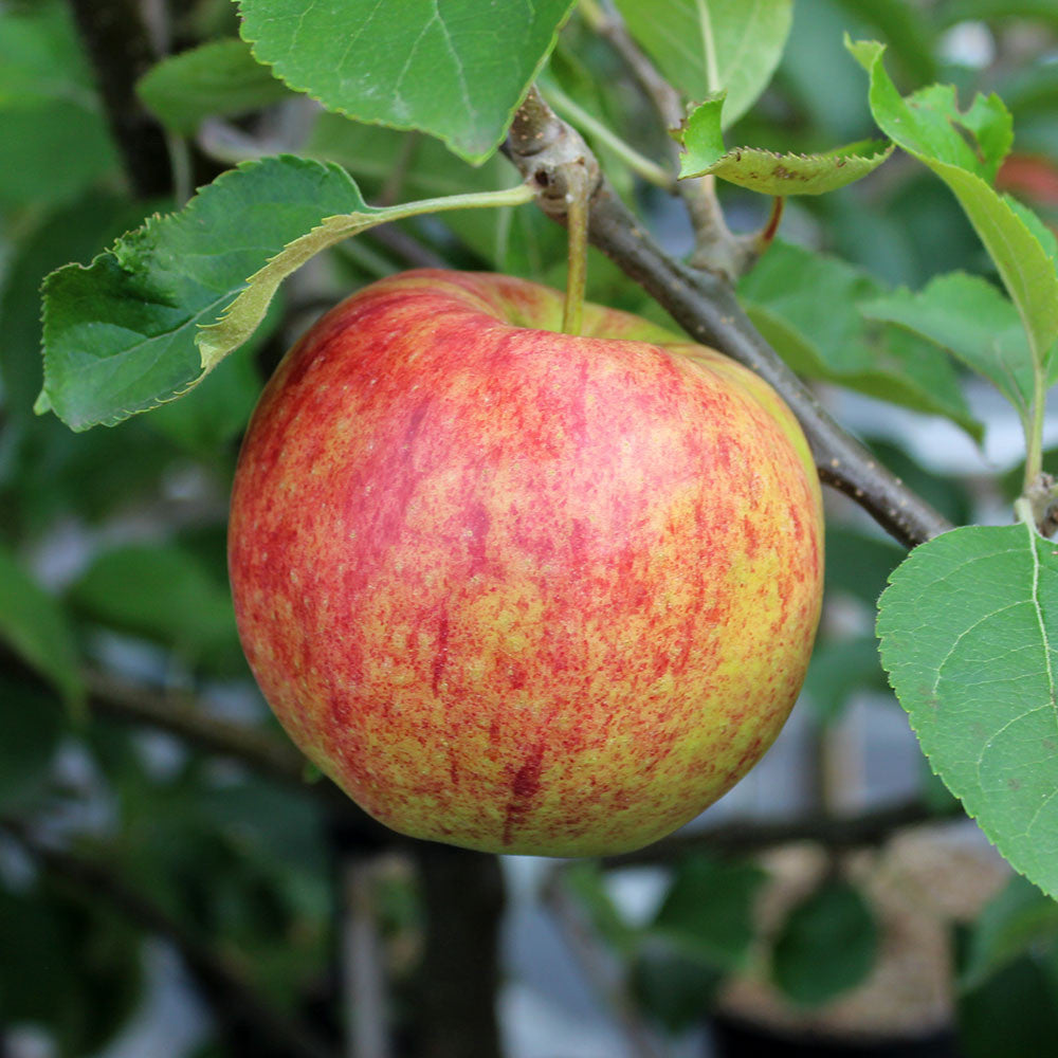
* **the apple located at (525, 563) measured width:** 7.9 cm
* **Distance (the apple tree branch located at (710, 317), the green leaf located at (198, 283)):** 7.3 cm
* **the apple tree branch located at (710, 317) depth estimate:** 25.2 cm
